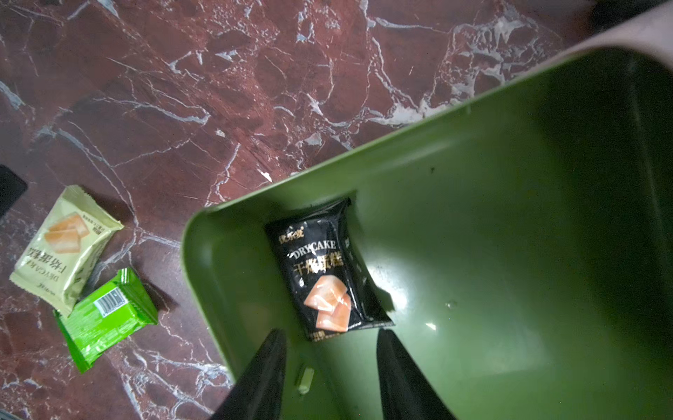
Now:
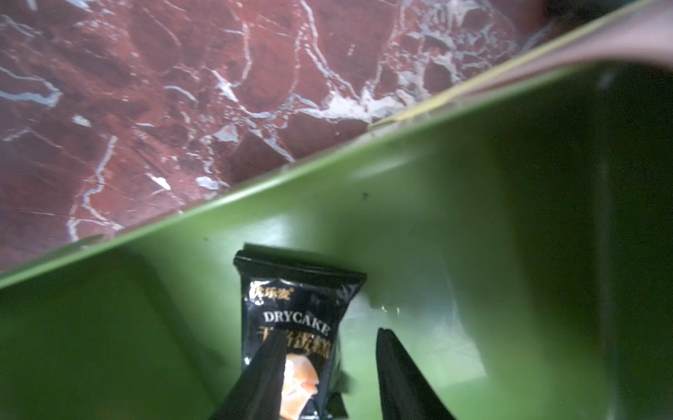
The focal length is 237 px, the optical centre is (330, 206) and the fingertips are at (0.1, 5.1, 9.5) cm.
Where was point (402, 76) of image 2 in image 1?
[455, 87]
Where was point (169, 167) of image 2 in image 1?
[272, 165]
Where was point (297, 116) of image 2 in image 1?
[367, 124]
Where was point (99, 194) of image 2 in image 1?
[226, 184]
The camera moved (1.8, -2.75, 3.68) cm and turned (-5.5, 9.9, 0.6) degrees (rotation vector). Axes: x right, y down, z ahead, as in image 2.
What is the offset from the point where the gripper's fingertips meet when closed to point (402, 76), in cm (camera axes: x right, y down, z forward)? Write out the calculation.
Match in image 1: (455, 87)
Lens distortion: small, but non-square pixels can throw off triangulation
Depth ≈ 16.4 cm
Right of the camera ≈ 5.0 cm
Down from the camera ≈ -8.5 cm
Offset = (right, down, depth) − fingertips = (5.0, -8.5, 16.4) − (0.1, 5.1, 9.5) = (4.9, -13.6, 6.9) cm
Between the fingers? no
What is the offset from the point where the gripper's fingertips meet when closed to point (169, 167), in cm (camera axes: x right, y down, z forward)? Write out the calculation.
Match in image 1: (272, 165)
Lens distortion: small
Corrected for the turn = (272, 165) rotated by (5.5, -9.9, -0.6) degrees = (224, 139)
Disparity in x = 224 − 169 = 55 px
Pixels from centre = 224 − 330 = -106 px
Depth = (focal length × move right − pixels from centre × move ahead) ÷ disparity = (237 × 1.8 − (-106) × 3.68) ÷ 55 = (426.6 − (-390.08)) ÷ 55 = 816.68 ÷ 55 = 14.8 cm
Right of the camera ≈ -10.1 cm
Down from the camera ≈ -2.3 cm
Offset = (right, down, depth) − fingertips = (-10.1, -2.3, 14.8) − (0.1, 5.1, 9.5) = (-10.2, -7.4, 5.3) cm
Between the fingers? no
